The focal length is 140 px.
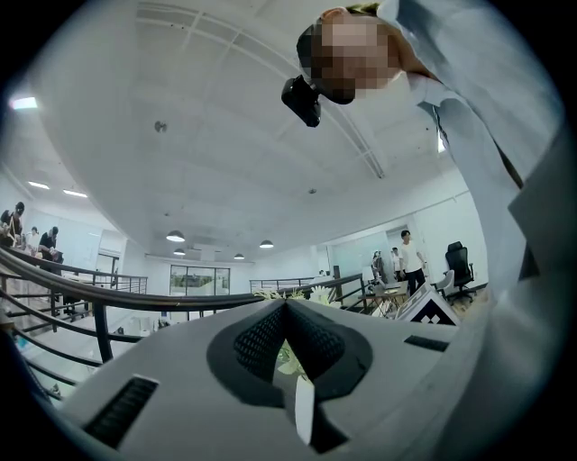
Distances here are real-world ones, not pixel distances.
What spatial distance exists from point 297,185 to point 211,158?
2359mm

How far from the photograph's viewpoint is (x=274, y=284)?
570.9cm

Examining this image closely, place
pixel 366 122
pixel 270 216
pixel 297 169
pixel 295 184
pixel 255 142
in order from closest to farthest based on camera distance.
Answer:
pixel 366 122
pixel 255 142
pixel 297 169
pixel 295 184
pixel 270 216

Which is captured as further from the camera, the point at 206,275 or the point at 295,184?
the point at 206,275

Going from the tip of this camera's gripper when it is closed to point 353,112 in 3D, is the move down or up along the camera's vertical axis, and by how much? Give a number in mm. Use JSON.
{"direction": "up", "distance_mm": 2008}

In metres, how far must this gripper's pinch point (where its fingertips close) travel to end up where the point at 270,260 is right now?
6.236

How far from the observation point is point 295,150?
2.723 m

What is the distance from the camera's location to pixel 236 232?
605.5cm

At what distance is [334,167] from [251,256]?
555.2cm

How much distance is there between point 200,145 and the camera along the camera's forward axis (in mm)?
2210

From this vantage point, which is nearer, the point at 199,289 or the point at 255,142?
the point at 255,142

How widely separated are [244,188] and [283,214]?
202.0 cm

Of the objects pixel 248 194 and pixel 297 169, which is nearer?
pixel 297 169

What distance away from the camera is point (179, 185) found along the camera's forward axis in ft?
9.941

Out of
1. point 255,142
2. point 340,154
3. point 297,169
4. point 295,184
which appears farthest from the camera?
point 295,184

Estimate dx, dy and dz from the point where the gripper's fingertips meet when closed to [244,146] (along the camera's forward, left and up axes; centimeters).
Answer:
(235.8, 92.3, 179.3)

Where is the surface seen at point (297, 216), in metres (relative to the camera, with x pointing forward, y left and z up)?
(5.242, -0.302, 0.543)

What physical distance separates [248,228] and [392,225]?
5.748 meters

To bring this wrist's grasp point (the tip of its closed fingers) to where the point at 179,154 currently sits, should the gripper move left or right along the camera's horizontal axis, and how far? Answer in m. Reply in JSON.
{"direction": "left", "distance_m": 2.371}

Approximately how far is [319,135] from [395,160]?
2194 mm

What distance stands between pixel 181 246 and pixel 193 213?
7.168 feet

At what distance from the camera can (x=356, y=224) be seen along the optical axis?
12.209ft

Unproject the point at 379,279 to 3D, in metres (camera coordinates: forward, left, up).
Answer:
(1.958, -1.497, -0.821)

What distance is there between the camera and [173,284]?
4.899 meters

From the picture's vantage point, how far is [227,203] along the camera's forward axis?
4178 mm

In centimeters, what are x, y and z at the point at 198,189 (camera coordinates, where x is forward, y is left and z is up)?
(336.0, 256.3, 116.5)

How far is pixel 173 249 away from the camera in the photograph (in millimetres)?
5005
